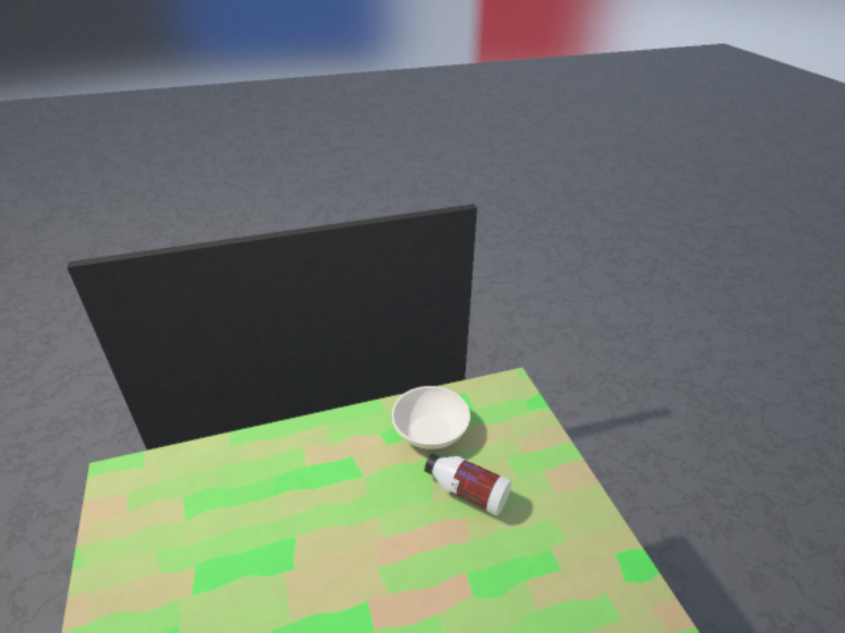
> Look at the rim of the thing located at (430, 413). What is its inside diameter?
12.1 cm
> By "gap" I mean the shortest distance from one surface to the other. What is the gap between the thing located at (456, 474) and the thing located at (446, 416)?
1.2 cm
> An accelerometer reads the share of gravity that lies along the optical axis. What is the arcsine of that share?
38 deg
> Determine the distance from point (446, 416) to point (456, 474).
15.7 cm
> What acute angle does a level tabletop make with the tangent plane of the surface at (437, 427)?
0 deg
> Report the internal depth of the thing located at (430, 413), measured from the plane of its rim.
3.8 cm
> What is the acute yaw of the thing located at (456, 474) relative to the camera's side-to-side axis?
30 deg
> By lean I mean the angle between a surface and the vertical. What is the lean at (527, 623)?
90 deg
